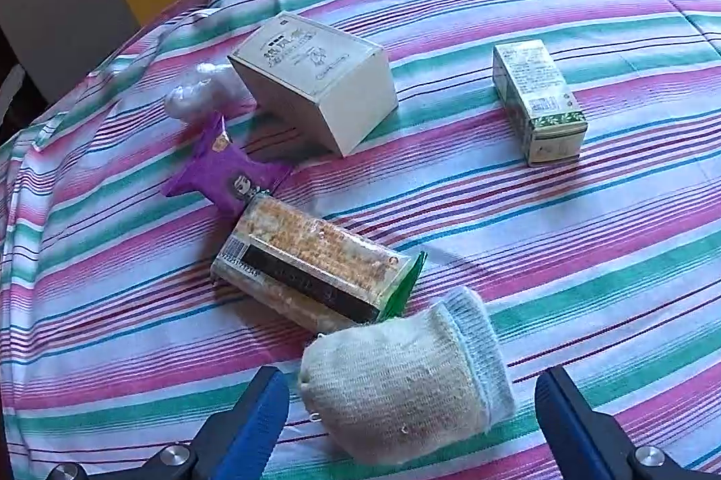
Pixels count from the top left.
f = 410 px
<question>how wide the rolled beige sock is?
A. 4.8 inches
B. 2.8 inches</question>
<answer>B</answer>
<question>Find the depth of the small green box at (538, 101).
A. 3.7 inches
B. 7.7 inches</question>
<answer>B</answer>
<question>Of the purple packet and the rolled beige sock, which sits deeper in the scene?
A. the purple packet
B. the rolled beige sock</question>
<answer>A</answer>
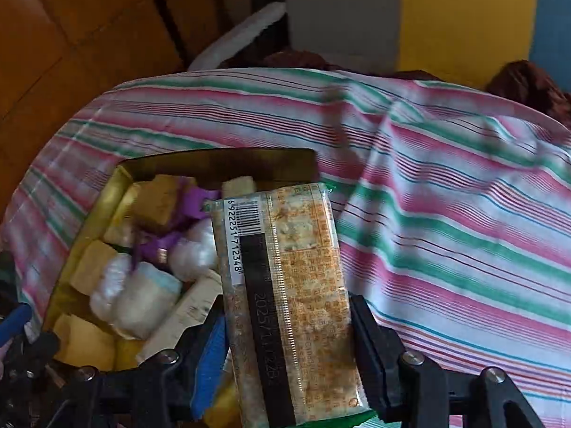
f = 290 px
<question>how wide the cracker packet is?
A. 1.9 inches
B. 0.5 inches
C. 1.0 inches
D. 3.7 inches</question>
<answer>A</answer>
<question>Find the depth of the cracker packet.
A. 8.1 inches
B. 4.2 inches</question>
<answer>B</answer>
